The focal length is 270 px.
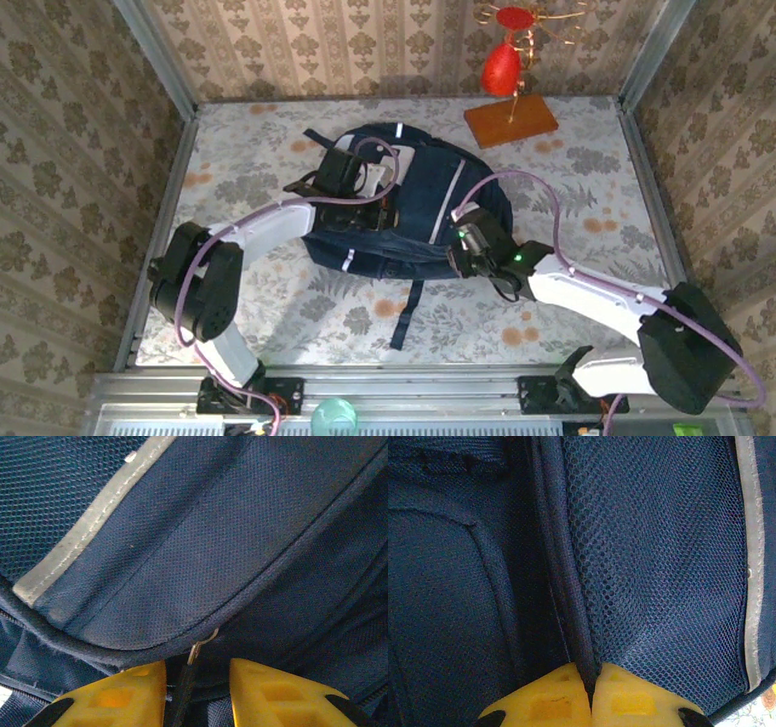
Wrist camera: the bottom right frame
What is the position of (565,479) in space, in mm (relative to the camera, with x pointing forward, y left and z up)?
(77, 5, 29)

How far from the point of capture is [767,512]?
0.12 m

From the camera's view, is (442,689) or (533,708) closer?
(533,708)

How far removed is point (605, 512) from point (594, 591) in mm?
25

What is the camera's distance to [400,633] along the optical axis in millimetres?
85

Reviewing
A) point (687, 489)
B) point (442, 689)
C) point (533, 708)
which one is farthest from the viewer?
point (687, 489)

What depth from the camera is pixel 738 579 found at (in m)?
0.12

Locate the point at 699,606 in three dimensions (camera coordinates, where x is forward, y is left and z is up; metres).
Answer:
(0.112, -0.049, -0.011)

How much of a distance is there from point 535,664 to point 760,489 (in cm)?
12.5

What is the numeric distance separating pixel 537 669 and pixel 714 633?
78 millimetres

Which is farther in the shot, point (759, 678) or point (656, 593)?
point (759, 678)

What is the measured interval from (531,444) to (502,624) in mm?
60

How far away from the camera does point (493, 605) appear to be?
3.85 inches

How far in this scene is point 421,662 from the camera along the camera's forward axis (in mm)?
88

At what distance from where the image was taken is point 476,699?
9.5 centimetres

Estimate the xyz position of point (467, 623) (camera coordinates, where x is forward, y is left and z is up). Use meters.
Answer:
(0.094, 0.040, -0.014)

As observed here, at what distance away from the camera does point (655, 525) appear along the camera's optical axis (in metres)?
0.10

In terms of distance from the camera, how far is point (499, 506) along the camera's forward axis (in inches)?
4.01

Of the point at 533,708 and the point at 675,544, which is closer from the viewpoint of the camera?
the point at 533,708

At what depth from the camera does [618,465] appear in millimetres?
88

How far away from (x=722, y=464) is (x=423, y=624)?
137 millimetres

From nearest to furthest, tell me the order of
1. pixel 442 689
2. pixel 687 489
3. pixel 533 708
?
1. pixel 533 708
2. pixel 442 689
3. pixel 687 489

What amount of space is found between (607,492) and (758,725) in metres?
0.35
